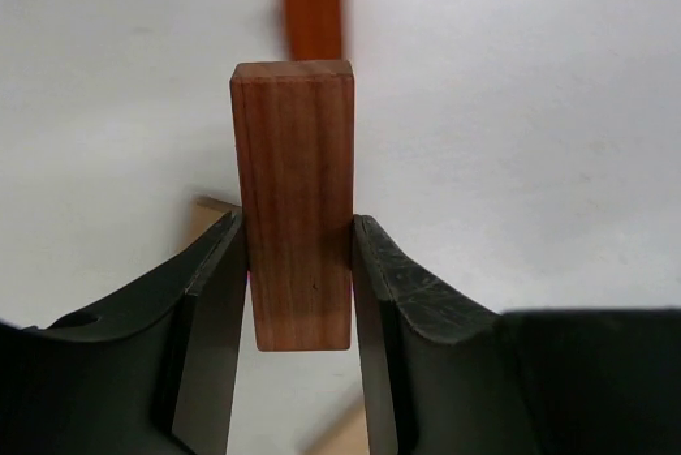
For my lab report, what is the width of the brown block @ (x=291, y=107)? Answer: About 1 in, judging by the image.
